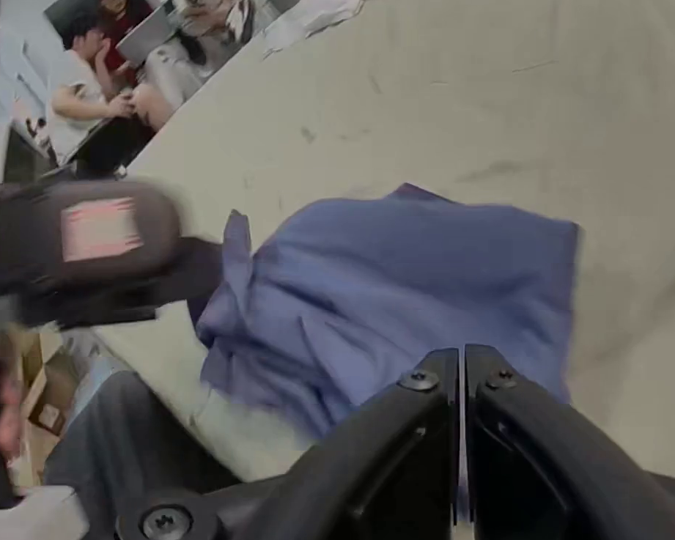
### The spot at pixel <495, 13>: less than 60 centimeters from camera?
yes

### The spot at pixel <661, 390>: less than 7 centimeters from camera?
no

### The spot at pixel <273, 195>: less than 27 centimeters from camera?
no

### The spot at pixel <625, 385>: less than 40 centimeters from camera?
yes

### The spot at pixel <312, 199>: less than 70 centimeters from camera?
yes

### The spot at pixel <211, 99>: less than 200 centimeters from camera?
yes

